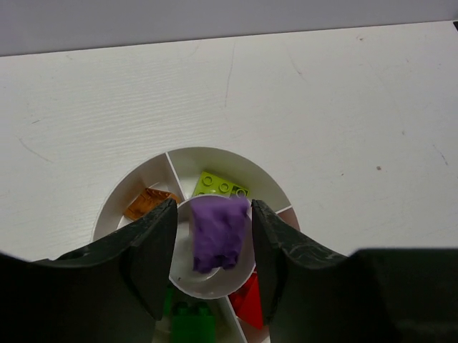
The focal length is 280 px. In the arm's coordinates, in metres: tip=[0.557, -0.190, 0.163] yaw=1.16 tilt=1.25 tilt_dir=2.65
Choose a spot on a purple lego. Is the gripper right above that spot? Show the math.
Purple lego: at (220, 217)
Spot straight below the gripper: (212, 207)
Gap right in the picture ~ 0.004 m
Gap up in the picture ~ -0.006 m
Picture right, in the arm's axes = (cos(yaw), sin(yaw)) = (cos(1.16), sin(1.16)) = (0.399, 0.917)
Picture up, in the arm's axes = (-sin(yaw), cos(yaw)) = (-0.917, 0.399)
Move = gap right * picture right + gap up * picture up = 0.004 * (0.399, 0.917) + (-0.006) * (-0.917, 0.399) = (0.007, 0.001) m
Target = tip + move = (0.557, -0.190) + (0.007, 0.001) = (0.564, -0.189) m
Distance to move = sqrt(0.007**2 + 0.001**2) = 0.007 m
Lined up (within 0.02 m)? 0.007 < 0.02, so yes
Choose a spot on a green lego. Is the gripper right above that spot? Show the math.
Green lego: at (193, 323)
Spot straight below the gripper: (212, 207)
Gap right in the picture ~ 0.003 m
Gap up in the picture ~ -0.069 m
Picture right, in the arm's axes = (cos(yaw), sin(yaw)) = (cos(1.16), sin(1.16)) = (0.399, 0.917)
Picture up, in the arm's axes = (-sin(yaw), cos(yaw)) = (-0.917, 0.399)
Move = gap right * picture right + gap up * picture up = 0.003 * (0.399, 0.917) + (-0.069) * (-0.917, 0.399) = (0.064, -0.025) m
Target = tip + move = (0.557, -0.190) + (0.064, -0.025) = (0.621, -0.215) m
Distance to move = sqrt(0.064**2 + (-0.025)**2) = 0.069 m
Lined up (within 0.02 m)? 0.069 >= 0.02, so no
